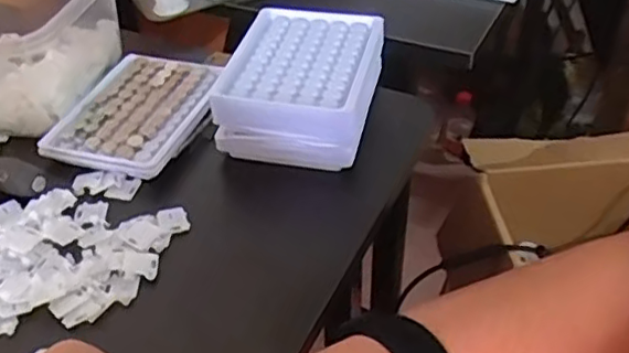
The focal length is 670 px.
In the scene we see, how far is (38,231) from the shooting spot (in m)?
0.41

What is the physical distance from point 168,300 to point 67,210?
4.18 inches

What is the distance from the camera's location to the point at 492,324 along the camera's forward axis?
30.3cm

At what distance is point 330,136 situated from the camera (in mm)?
440

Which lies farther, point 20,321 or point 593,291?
point 20,321

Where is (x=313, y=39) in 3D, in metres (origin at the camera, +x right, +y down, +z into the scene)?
(0.000, -0.103, 0.501)

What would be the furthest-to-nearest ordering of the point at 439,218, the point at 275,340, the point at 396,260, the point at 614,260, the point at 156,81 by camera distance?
the point at 439,218 > the point at 396,260 > the point at 156,81 > the point at 275,340 > the point at 614,260

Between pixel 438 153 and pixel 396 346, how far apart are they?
1.37m

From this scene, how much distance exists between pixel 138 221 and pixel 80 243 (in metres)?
0.04

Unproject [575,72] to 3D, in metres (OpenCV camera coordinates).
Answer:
(0.546, -0.219, 1.421)

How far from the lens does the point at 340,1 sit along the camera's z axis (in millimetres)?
696

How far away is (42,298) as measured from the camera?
374mm

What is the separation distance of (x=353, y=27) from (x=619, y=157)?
379 millimetres

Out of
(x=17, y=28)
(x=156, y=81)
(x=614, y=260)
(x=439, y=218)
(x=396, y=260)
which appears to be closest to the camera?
(x=614, y=260)

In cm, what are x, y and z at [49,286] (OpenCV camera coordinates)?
(-15.2, 6.3, 37.9)

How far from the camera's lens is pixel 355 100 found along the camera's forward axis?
17.46 inches

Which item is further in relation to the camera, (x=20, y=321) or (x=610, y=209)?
(x=610, y=209)

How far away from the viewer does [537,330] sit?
299mm

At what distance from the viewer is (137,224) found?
42.0 cm

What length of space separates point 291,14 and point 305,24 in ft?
0.06

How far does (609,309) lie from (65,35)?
0.49 meters

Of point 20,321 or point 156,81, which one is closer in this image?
point 20,321

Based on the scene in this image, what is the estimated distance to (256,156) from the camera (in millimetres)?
468
